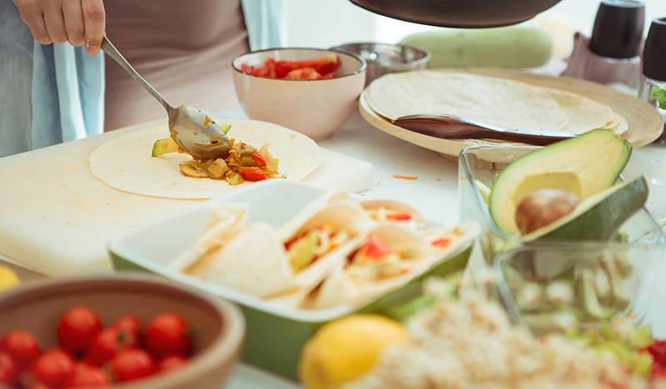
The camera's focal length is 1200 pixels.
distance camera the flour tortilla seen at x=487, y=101 1.287 m
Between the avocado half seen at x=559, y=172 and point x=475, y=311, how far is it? 0.226 m
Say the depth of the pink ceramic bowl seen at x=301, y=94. 1.238 m
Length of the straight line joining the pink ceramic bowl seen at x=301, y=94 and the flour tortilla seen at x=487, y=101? 0.204 m
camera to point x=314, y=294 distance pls 0.866 m
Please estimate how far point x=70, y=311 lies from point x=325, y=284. 0.178 m
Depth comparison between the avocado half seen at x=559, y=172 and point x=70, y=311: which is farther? the avocado half seen at x=559, y=172
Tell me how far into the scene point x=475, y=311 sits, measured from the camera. 0.762 m
